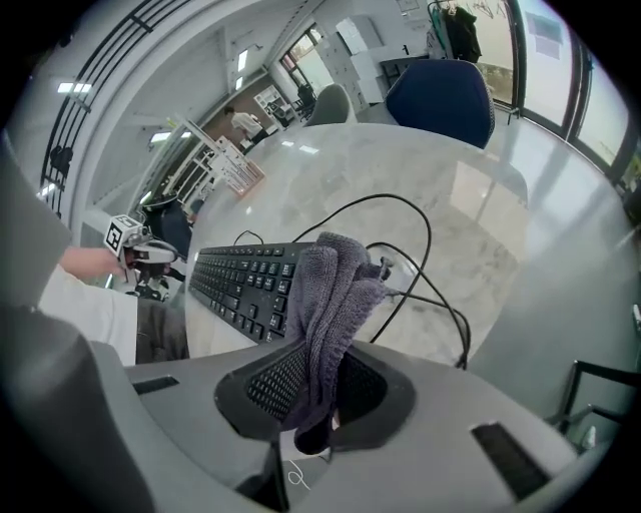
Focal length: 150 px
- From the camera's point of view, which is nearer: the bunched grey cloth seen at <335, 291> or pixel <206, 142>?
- the bunched grey cloth seen at <335, 291>
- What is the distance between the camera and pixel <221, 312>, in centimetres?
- 21.1 cm
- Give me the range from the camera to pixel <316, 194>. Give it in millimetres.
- 239 mm
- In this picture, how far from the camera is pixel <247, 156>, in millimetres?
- 700 mm
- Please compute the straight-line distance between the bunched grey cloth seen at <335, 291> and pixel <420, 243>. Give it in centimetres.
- 10.3 cm
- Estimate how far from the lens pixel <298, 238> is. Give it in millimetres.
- 214 mm
